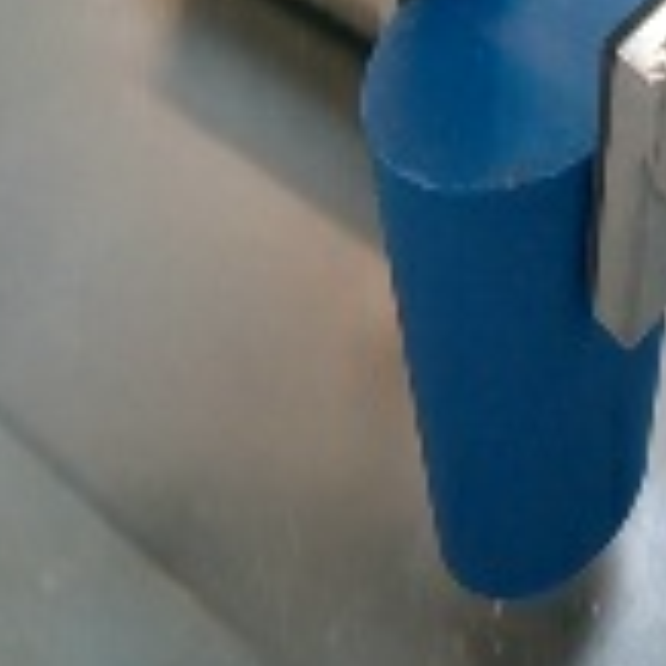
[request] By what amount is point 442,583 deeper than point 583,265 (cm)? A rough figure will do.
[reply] 10 centimetres
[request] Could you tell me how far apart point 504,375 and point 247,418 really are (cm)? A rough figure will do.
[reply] 13 centimetres
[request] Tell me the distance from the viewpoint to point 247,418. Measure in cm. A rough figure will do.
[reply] 26 centimetres
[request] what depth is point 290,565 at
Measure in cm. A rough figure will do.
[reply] 25 centimetres
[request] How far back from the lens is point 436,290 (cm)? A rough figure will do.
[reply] 14 centimetres
